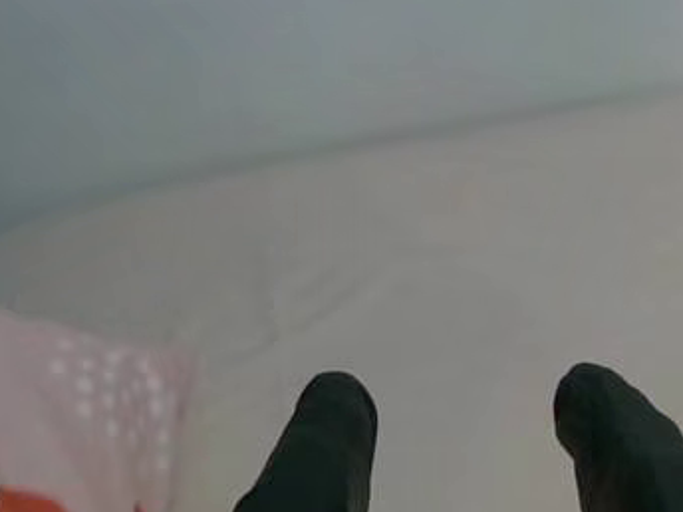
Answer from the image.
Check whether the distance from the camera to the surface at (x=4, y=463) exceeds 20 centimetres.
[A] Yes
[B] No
[A] Yes
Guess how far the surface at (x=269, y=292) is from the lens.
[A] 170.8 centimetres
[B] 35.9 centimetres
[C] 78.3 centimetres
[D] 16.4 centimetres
[C] 78.3 centimetres
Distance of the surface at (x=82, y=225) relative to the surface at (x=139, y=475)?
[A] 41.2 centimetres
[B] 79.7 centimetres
[A] 41.2 centimetres
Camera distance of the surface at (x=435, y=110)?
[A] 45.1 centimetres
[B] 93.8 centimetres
[B] 93.8 centimetres
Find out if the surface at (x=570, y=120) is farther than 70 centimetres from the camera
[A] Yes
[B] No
[A] Yes
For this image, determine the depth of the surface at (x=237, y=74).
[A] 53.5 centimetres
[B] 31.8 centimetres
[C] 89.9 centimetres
[C] 89.9 centimetres
